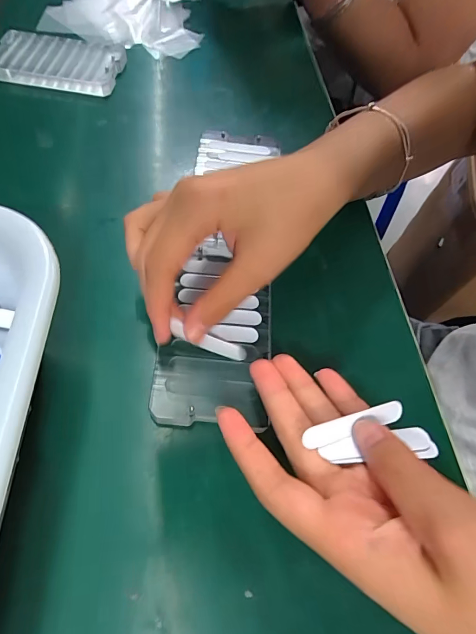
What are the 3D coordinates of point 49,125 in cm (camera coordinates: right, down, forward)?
(-17.5, -17.7, 32.9)

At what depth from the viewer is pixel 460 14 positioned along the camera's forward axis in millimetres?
448

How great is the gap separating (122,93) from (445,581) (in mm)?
414

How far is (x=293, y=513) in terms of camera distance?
146mm

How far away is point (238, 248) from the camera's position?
0.19 meters

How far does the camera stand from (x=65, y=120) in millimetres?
327

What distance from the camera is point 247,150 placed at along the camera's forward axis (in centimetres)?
31.1

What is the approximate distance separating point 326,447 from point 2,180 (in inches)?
14.35

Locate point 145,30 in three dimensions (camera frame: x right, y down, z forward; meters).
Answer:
(-0.104, -0.315, 0.405)

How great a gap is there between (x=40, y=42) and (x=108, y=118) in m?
0.12

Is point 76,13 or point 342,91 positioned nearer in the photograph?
point 76,13

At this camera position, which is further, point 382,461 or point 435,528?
point 382,461

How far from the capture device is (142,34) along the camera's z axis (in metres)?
0.40

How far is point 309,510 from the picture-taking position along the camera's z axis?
0.14 m

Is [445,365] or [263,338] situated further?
[445,365]

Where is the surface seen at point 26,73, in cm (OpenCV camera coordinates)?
(-20.2, -23.0, 33.5)

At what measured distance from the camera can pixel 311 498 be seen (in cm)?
15.1

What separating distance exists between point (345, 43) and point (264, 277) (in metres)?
0.42

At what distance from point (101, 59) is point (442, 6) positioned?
1.257ft

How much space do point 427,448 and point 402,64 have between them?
495mm

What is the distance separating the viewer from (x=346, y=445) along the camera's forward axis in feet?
0.57

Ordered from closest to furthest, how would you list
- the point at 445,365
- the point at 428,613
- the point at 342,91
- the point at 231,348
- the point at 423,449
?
the point at 428,613 < the point at 423,449 < the point at 231,348 < the point at 445,365 < the point at 342,91

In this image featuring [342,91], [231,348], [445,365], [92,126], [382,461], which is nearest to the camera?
[382,461]
